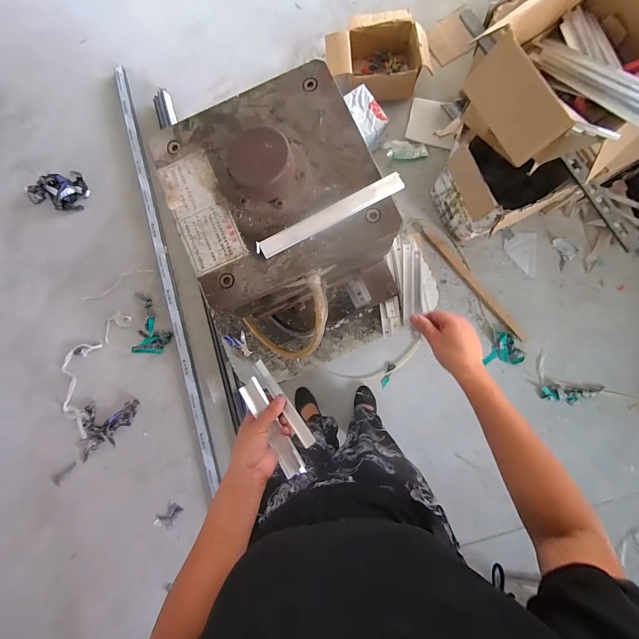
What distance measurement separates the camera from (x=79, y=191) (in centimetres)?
161.1

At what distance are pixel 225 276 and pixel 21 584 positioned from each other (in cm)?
212.1

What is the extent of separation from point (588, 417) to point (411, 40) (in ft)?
6.145

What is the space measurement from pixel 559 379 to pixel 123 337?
2.114 meters

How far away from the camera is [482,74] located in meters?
0.940

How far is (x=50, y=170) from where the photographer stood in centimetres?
158.9

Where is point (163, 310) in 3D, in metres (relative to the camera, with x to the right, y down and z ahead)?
(-0.760, -0.045, 1.506)

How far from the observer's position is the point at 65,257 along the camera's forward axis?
161.5cm

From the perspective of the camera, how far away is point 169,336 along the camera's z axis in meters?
1.510

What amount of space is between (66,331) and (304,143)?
69.52 inches

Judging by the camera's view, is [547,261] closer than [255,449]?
No

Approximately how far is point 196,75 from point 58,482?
215.3cm

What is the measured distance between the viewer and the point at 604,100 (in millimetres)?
825

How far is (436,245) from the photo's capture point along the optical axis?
57.50 inches

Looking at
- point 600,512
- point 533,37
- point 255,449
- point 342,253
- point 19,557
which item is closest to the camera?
point 342,253

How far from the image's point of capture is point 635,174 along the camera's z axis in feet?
4.405

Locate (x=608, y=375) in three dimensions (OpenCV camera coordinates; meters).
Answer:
(1.344, 0.259, 1.440)

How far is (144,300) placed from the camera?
1.555 metres

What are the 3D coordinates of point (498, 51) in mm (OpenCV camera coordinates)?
(500, -750, 866)

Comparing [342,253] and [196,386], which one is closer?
[342,253]

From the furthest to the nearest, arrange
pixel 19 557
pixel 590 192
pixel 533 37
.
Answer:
1. pixel 19 557
2. pixel 590 192
3. pixel 533 37

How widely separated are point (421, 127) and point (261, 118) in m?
1.493
